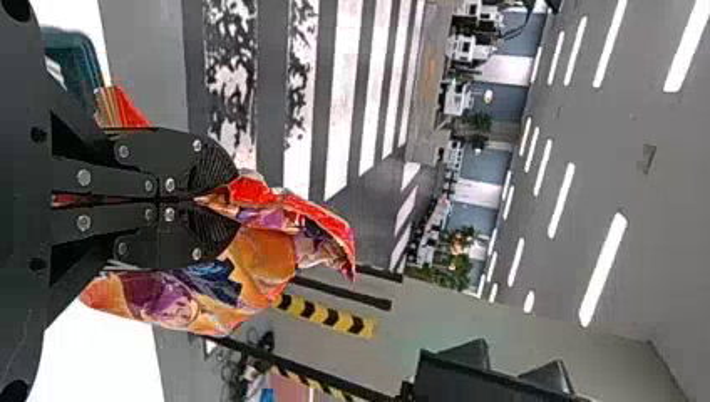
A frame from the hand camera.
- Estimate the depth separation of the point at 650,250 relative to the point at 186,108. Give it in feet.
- 4.3 feet.
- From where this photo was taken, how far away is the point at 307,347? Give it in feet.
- 8.9 feet.
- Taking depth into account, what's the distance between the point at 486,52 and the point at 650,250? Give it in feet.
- 23.2 feet.
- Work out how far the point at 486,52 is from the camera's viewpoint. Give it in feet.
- 28.6 feet.
